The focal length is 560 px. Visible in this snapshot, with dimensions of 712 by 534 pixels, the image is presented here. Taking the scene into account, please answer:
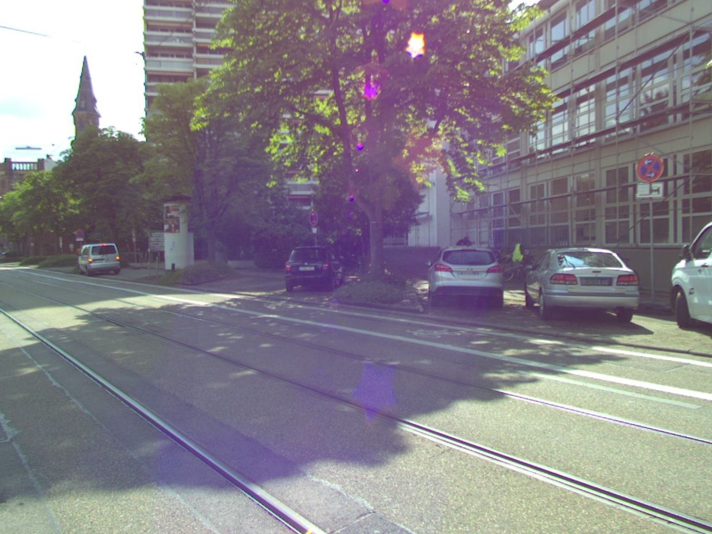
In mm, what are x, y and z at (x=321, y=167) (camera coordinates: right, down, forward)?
(-1327, -3736, 21297)

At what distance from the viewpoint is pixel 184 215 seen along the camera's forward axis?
2997cm

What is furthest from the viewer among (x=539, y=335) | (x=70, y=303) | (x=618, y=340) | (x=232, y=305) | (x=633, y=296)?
(x=70, y=303)

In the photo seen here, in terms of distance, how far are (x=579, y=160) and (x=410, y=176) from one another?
273 inches

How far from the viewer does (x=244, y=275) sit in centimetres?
3025

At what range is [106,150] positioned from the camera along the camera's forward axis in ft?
131

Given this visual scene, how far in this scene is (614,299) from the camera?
1029 centimetres

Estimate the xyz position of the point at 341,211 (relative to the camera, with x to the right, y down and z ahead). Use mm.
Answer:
(-655, -2355, 24493)

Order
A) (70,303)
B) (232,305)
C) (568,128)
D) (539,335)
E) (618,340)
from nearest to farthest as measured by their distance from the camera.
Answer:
(618,340) → (539,335) → (232,305) → (70,303) → (568,128)

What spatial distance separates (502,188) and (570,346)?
2163cm

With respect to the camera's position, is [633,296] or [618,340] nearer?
[618,340]

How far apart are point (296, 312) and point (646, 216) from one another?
39.3 feet

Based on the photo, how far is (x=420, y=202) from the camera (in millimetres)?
24926

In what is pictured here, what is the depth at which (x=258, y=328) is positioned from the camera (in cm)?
1007

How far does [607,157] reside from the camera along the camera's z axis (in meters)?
21.0

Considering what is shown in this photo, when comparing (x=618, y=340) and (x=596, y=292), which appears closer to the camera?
(x=618, y=340)

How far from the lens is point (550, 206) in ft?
81.5

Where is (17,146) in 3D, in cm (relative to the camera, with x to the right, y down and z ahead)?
(-2447, -841, 3916)

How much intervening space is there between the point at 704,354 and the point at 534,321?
3.46m

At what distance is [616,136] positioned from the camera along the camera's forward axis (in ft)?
69.9

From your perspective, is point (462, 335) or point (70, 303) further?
point (70, 303)

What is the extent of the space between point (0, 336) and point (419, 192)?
1725cm

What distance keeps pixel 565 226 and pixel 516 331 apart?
601 inches
